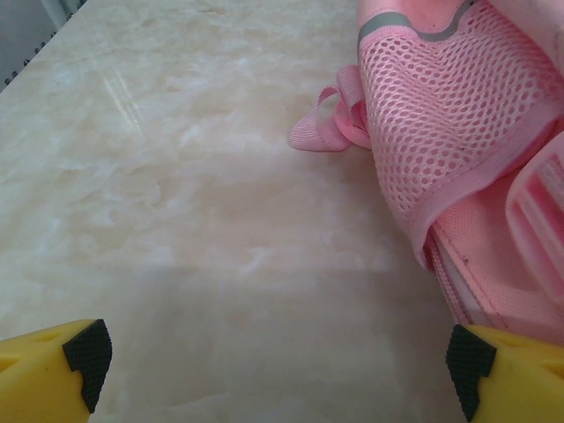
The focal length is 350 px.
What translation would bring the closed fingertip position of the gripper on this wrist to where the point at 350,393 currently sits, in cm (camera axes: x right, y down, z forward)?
(2.8, 3.4, 3.8)

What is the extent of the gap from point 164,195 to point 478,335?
166mm

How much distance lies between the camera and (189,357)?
0.476 feet

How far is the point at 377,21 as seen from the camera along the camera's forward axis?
0.139m

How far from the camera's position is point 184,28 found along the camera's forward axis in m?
0.312

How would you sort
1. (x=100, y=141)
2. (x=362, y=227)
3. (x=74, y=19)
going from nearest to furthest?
(x=362, y=227), (x=100, y=141), (x=74, y=19)

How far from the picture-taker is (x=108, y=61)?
29.0cm

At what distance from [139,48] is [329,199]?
230mm

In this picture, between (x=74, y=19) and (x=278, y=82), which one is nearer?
(x=278, y=82)

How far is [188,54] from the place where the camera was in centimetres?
28.6

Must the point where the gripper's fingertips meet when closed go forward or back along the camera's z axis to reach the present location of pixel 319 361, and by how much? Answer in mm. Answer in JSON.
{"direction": "forward", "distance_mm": 45}

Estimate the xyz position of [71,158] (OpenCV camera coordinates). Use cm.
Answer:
(-13.3, -3.7, 22.3)

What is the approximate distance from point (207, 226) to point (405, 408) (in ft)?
0.394

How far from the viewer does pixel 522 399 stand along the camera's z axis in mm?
68

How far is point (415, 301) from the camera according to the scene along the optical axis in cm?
15.0

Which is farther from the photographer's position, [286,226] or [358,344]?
[286,226]

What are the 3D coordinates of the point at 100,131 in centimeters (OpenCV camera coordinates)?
(-12.1, -5.7, 23.7)

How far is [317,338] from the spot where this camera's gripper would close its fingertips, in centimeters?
5.6

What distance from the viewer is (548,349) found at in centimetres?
7.6

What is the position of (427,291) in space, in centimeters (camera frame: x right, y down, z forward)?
(6.7, 3.4, 15.2)

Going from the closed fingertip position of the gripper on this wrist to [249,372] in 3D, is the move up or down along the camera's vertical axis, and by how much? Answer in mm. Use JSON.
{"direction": "down", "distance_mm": 29}

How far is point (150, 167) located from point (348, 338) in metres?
0.150

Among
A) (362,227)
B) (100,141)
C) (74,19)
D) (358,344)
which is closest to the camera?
(358,344)

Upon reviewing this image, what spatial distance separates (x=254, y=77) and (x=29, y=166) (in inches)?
6.45

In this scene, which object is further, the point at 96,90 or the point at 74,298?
the point at 96,90

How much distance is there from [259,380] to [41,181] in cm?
18.1

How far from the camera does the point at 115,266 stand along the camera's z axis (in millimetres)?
173
